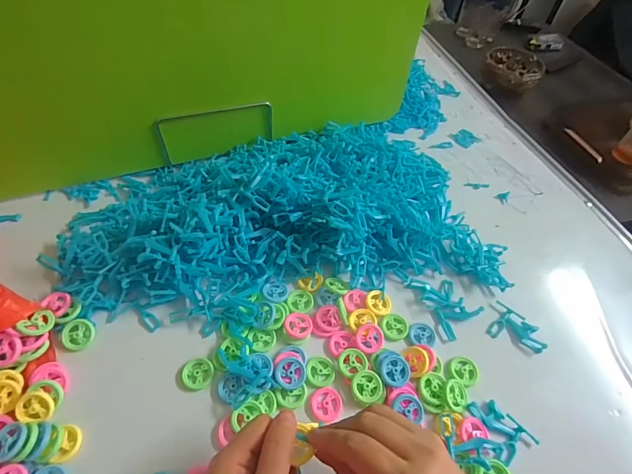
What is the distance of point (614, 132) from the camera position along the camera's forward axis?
2.449ft

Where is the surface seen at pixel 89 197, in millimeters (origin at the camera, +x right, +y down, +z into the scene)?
(-291, -51, 468)

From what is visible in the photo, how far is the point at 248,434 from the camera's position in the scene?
27.2 centimetres

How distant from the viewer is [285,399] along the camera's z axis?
34.3cm

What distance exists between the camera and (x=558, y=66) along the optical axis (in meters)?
1.028

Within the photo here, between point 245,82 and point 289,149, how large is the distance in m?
0.229

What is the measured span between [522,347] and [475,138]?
0.355 m

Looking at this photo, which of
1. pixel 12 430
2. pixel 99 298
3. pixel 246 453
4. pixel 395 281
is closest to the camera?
pixel 246 453

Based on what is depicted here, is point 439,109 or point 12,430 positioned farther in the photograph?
point 439,109

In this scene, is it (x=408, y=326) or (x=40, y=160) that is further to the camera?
(x=40, y=160)

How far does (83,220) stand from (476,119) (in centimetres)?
63.1

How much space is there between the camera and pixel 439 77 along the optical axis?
2.322ft

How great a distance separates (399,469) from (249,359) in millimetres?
172

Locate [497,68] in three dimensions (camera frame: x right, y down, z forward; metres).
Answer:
(0.438, -0.407, 0.879)

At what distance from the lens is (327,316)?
391 millimetres

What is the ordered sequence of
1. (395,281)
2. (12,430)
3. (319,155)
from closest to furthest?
(12,430) → (395,281) → (319,155)

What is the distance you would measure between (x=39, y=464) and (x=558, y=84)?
4.098 ft

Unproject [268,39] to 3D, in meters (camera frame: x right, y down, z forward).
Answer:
(-0.080, -0.333, 0.614)

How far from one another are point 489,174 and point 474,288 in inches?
8.58

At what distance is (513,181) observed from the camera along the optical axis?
554mm

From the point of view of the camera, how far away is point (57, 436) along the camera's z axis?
0.304m

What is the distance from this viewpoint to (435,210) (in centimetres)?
48.9

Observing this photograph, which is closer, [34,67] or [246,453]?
[246,453]
